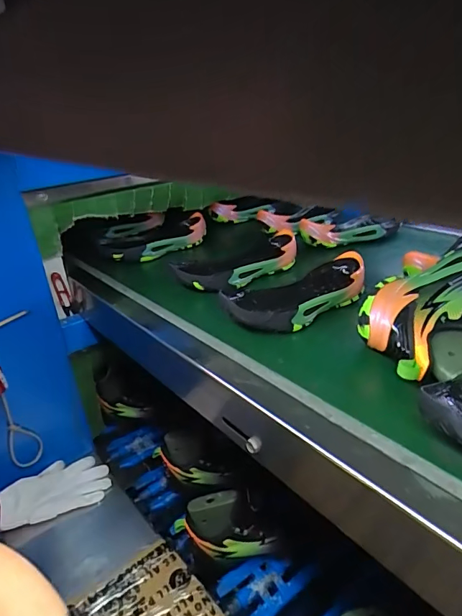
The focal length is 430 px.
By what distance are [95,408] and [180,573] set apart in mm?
422

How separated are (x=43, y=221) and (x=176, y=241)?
10.09 inches

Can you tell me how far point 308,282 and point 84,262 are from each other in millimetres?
471

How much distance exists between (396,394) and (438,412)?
0.13m

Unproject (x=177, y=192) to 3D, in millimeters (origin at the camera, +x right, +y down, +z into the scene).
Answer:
(-109, -236, 877)

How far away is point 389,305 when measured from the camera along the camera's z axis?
484 millimetres

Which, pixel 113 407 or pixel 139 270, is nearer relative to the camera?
pixel 139 270

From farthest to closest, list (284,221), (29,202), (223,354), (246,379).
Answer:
(284,221)
(29,202)
(223,354)
(246,379)

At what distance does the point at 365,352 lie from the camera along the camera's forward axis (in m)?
0.51

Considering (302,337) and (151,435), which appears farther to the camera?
(151,435)

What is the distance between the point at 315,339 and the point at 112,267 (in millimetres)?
473

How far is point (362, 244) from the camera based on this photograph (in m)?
0.86

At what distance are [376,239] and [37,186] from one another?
24.86 inches

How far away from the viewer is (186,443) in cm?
79.1

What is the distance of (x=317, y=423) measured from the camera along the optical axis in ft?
1.30

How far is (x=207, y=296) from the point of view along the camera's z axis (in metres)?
0.68

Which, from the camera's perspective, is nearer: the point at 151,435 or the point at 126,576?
the point at 126,576

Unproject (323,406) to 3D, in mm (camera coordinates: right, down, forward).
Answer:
(92, 97, 419)

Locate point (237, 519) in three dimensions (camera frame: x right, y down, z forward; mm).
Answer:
(10, 335, 668)

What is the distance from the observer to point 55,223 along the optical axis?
75.6cm

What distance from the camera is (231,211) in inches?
40.20

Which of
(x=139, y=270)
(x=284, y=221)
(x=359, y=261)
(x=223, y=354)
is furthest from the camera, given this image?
(x=284, y=221)

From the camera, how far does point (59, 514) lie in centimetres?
76.1
